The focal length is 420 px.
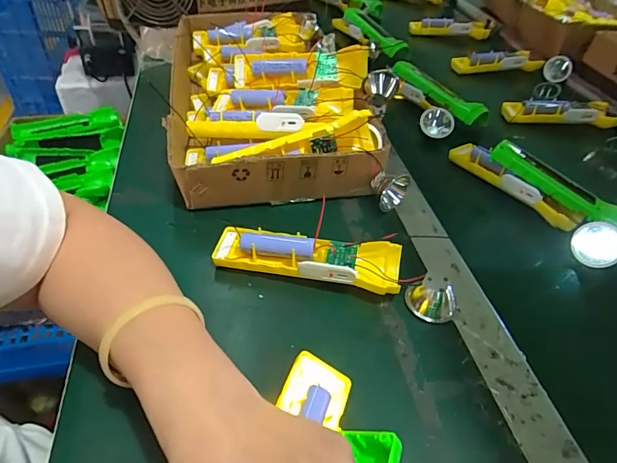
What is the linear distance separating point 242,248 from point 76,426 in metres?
0.175

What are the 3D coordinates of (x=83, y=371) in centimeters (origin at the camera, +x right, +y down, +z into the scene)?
(-15.9, 9.9, 29.4)

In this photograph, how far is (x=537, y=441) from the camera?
11.08 inches

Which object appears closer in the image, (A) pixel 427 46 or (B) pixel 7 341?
(B) pixel 7 341

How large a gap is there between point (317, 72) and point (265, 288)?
27.8 centimetres

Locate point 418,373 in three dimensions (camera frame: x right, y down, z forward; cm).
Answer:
(8.3, 10.7, 31.4)

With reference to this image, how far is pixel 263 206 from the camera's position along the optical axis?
0.440 m

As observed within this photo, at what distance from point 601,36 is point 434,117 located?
1.348 ft

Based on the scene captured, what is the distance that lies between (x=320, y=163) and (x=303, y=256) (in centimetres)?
10.2

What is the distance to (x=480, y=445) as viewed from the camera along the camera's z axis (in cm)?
27.8

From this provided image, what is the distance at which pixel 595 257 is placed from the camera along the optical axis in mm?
409

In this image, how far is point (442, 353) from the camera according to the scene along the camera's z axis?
0.326 meters

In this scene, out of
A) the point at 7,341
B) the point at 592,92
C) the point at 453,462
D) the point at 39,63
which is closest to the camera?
the point at 453,462

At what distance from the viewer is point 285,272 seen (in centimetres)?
36.0

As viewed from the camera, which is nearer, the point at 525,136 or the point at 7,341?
the point at 7,341

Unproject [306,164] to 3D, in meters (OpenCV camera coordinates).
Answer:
(-0.002, -0.066, 0.405)

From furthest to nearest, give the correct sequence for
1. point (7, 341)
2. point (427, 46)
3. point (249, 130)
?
point (427, 46) → point (7, 341) → point (249, 130)

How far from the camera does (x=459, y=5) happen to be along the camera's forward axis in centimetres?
106.8

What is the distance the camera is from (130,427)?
27.7cm

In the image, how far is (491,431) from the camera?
11.23 inches

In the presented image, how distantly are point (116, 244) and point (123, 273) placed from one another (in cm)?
3.1

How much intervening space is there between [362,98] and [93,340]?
372 mm

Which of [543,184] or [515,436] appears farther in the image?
[543,184]
